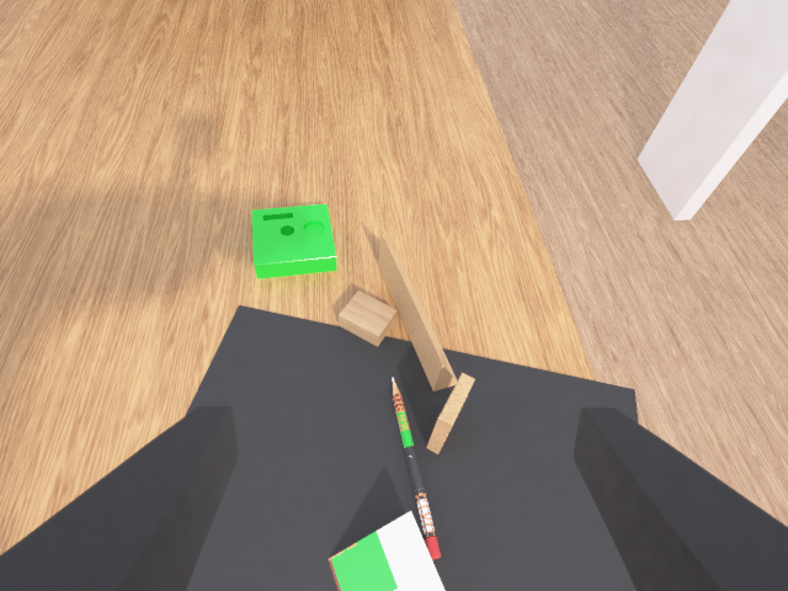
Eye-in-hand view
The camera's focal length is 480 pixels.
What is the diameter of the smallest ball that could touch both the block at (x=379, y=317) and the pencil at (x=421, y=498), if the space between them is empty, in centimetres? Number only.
3.3
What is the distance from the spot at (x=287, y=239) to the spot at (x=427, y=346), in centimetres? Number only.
17.8
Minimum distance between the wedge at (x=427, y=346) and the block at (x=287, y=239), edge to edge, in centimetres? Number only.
4.1
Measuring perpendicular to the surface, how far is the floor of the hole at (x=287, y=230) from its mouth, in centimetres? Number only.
0.9
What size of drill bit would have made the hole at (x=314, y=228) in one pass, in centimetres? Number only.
2.1
